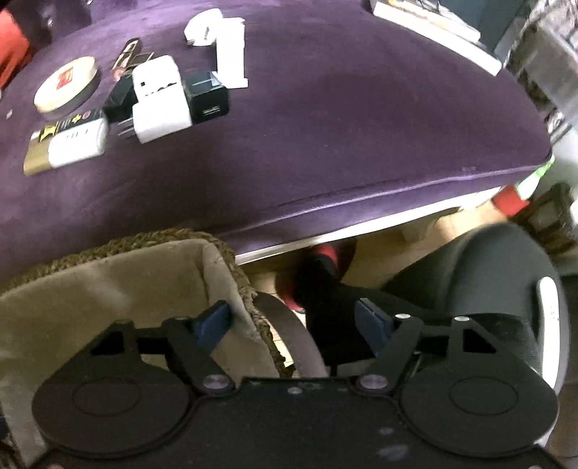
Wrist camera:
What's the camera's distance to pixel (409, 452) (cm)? 3.4 cm
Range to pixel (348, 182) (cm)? 18.8 cm
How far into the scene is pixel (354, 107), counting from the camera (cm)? 21.2 cm
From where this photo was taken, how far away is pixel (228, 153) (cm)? 17.4 cm
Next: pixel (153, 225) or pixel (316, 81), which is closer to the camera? pixel (153, 225)
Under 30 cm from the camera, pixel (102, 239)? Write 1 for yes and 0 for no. 1
